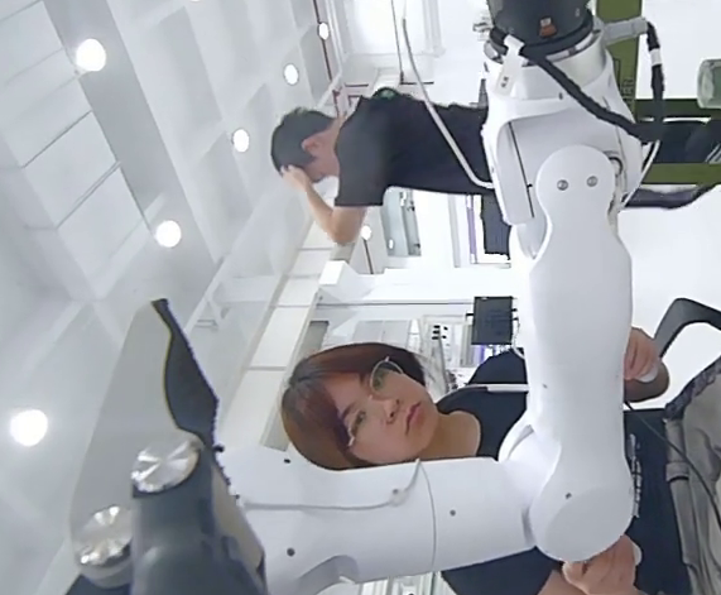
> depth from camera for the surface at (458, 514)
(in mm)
497 mm
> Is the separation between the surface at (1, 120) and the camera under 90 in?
nope
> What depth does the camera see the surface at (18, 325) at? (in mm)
4745 mm
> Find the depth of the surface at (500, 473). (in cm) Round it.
52 cm
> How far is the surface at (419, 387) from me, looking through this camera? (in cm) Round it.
85 cm
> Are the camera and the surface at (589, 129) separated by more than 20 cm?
yep
